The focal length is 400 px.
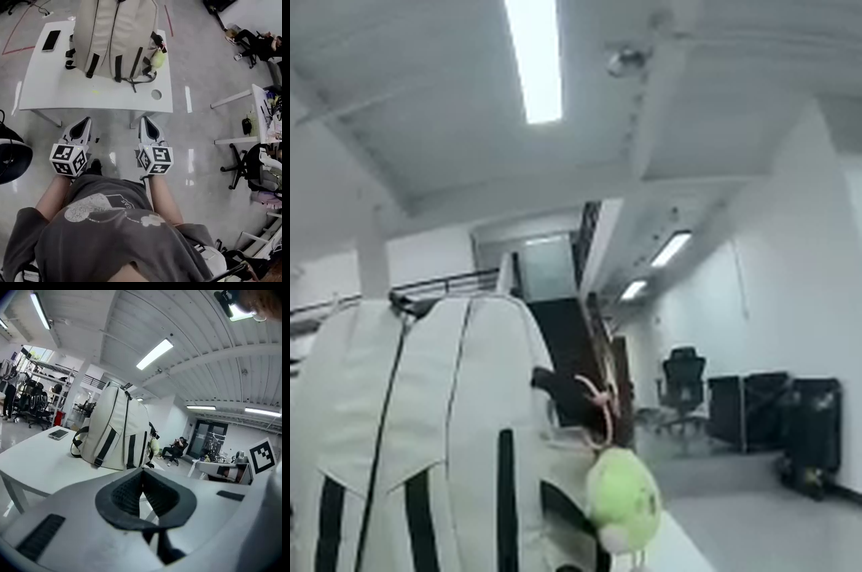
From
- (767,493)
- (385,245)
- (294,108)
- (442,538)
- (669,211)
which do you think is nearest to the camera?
(442,538)

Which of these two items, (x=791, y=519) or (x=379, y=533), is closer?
(x=379, y=533)

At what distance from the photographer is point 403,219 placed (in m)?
3.571

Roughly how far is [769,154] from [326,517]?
441.4 centimetres

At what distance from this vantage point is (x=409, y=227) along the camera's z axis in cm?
361.8

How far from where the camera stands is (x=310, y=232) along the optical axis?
3517 millimetres

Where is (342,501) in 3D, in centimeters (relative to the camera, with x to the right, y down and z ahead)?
(-21.0, 19.4, 29.5)

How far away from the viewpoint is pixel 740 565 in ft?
6.371

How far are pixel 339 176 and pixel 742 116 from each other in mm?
3201

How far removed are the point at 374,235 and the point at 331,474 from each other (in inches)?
143.46

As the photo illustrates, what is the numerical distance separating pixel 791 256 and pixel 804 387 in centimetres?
111.2

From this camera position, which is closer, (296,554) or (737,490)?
(296,554)

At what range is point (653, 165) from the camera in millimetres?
3977

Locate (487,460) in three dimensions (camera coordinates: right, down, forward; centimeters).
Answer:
(-7.3, 15.3, 33.2)

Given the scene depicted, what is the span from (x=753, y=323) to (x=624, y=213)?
1704 mm

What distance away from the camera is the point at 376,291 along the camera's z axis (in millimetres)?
3393

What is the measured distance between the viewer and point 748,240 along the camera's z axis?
4.413m

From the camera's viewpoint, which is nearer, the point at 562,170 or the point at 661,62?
the point at 661,62

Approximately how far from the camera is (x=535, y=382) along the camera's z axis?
0.398 m

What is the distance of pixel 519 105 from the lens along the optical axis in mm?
2906

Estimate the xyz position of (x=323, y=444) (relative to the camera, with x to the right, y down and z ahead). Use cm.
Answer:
(-24.7, 15.0, 32.8)

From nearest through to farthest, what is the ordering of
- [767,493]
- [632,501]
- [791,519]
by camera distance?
[632,501] → [791,519] → [767,493]

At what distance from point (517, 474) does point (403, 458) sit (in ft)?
0.350
